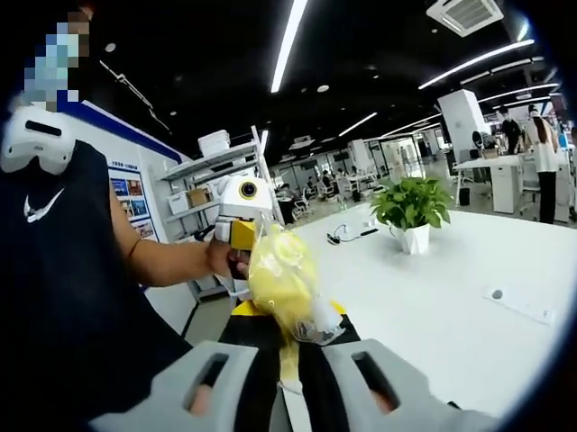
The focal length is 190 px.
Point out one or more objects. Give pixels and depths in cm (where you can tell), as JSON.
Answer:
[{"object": "clear plastic bag", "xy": [281, 279]}, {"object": "white table", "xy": [451, 297]}, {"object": "potted plant", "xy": [410, 216], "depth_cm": 55.2}, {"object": "small flat label", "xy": [518, 306]}, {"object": "dark sleeveless shirt", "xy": [63, 297]}]

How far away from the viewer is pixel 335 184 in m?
5.561

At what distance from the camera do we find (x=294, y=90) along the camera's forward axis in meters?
2.852

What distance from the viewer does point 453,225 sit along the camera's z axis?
711mm

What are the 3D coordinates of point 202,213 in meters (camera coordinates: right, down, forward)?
(-1.565, 0.028, 3.144)

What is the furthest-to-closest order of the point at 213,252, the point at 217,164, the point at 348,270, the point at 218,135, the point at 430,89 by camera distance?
1. the point at 430,89
2. the point at 217,164
3. the point at 218,135
4. the point at 348,270
5. the point at 213,252

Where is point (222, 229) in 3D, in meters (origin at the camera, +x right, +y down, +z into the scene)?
(-0.074, 0.019, 0.197)

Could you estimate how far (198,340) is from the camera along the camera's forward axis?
146.2 centimetres

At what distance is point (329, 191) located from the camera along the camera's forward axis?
556.5cm

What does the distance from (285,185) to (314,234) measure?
412.0cm

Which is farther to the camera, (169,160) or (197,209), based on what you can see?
(169,160)

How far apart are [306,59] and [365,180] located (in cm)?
401.9

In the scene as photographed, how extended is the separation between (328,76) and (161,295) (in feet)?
12.671

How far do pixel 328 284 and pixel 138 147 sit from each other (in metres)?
2.666

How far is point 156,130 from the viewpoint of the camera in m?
2.260

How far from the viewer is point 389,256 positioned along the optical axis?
73.8 centimetres

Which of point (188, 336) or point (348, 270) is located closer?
point (348, 270)

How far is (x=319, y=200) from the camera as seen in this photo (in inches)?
220.53
